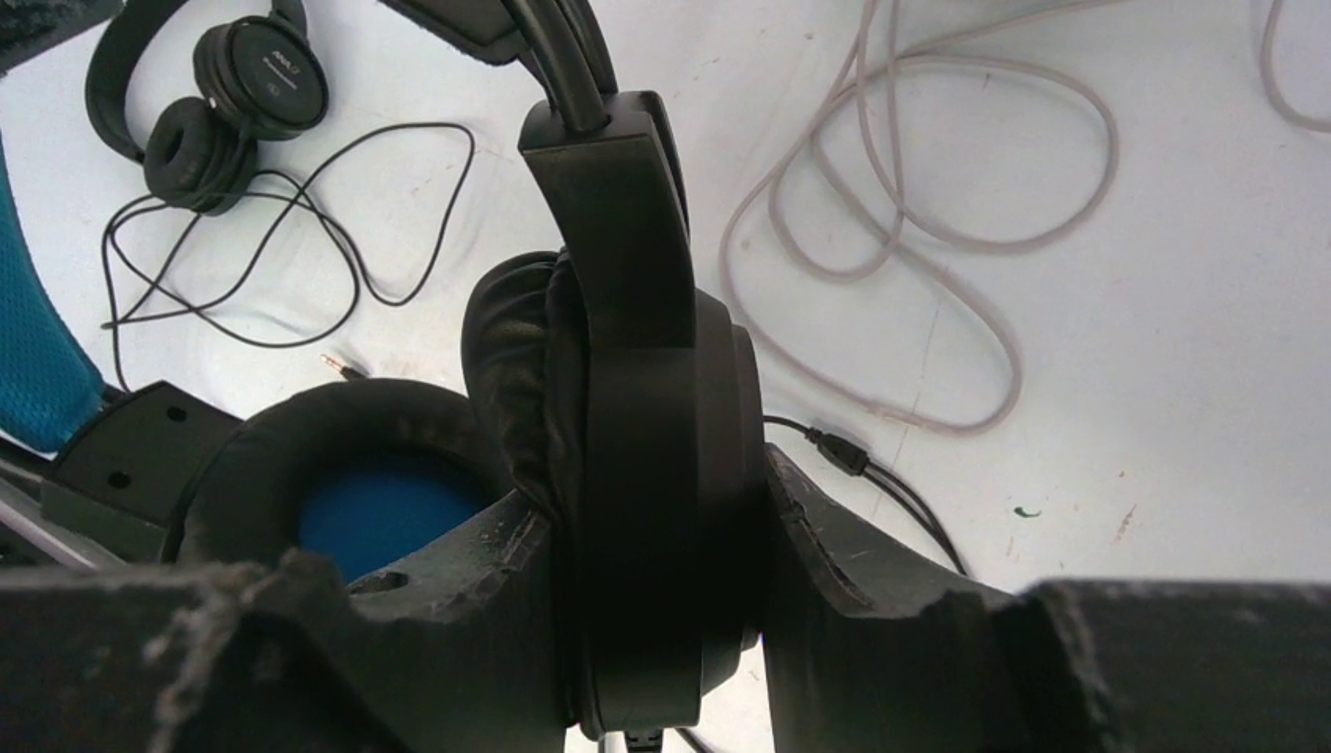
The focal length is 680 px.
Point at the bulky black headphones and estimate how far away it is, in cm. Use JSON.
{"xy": [261, 79], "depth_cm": 39.5}
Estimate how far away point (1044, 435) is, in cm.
34.4
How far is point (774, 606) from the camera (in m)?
0.082
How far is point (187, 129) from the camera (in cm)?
40.1
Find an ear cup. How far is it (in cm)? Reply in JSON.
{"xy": [201, 160], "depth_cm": 39.6}
